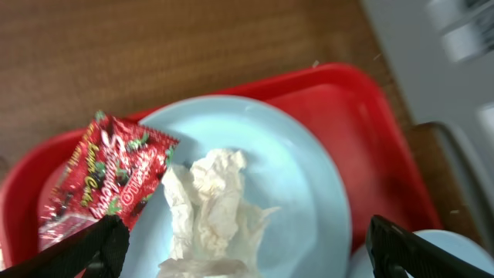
Operator: Camera's-eye view: which sideways move, right or left, would carry the gripper clear of the red wrapper?
Robot: right
Operator: Which direction, left or right, do you sweep the red wrapper to get it closer to the gripper, as the camera sees it?
Robot: right
